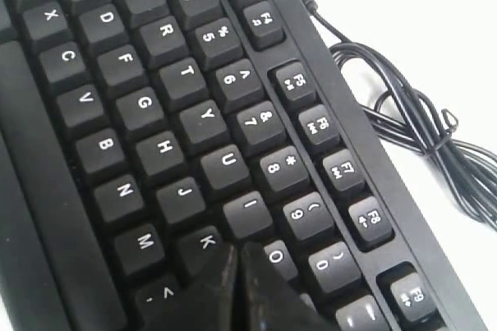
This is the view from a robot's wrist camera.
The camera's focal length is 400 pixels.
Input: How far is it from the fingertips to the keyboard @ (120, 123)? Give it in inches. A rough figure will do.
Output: The straight-line distance between the gripper tips and the keyboard @ (120, 123) is 3 inches.
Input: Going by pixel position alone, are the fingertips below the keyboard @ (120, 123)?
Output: Yes.
